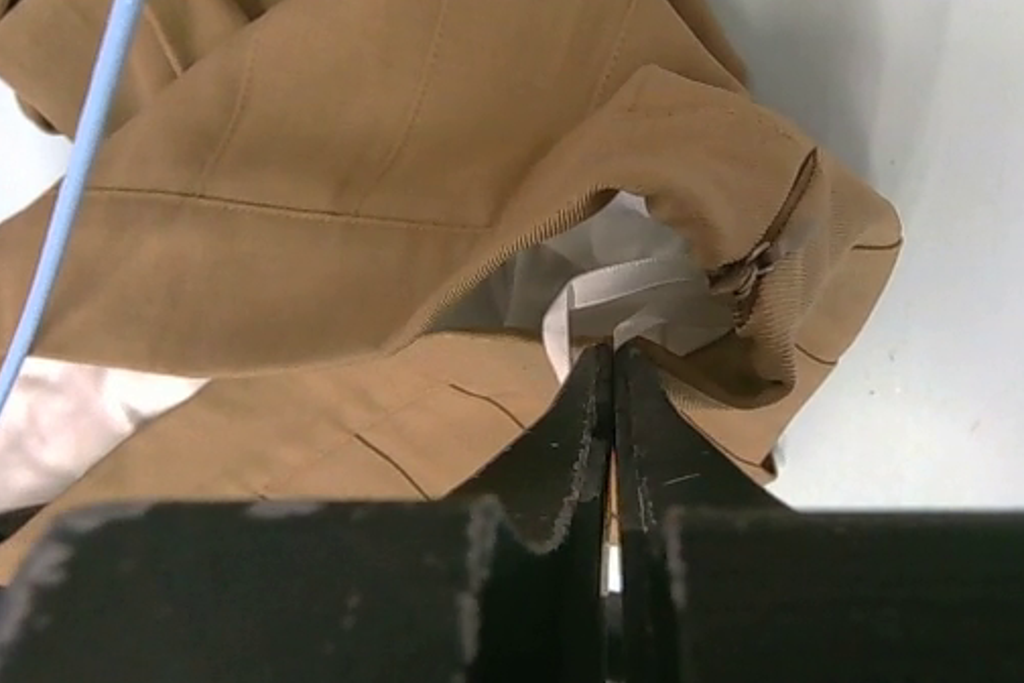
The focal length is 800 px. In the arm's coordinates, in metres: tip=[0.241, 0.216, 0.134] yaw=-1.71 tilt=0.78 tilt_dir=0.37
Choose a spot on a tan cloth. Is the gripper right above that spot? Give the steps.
Tan cloth: pixel (411, 53)
Where the gripper would land: (652, 336)
Error right in the picture: about -0.075 m
Error up in the picture: about 0.059 m
Picture right, in the arm's axes = (cos(yaw), sin(yaw)) = (cos(-1.71), sin(-1.71)) = (-0.139, -0.990)
Picture up, in the arm's axes = (-sin(yaw), cos(yaw)) = (0.990, -0.139)
Move = error right * picture right + error up * picture up = -0.075 * (-0.139, -0.990) + 0.059 * (0.990, -0.139) = (0.069, 0.066) m
Target = tip + move = (0.241, 0.216) + (0.069, 0.066) = (0.310, 0.282) m
Distance to move = sqrt(0.069^2 + 0.066^2) = 0.095 m
Lined up (within 0.02 m)? 0.095 >= 0.02, so no
